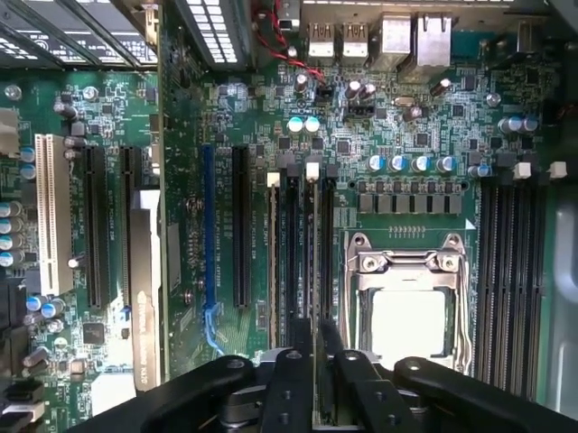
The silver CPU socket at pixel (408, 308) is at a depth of 8.0 inches.
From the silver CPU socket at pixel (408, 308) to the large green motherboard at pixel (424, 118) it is 4.3 inches.
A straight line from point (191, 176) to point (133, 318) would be 2.6 inches long.
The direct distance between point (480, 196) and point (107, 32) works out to 8.3 inches.
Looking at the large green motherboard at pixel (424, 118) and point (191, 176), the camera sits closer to point (191, 176).
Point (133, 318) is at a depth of 5.3 inches.
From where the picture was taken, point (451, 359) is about 8.2 inches away.
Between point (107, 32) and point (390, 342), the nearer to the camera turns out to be point (107, 32).
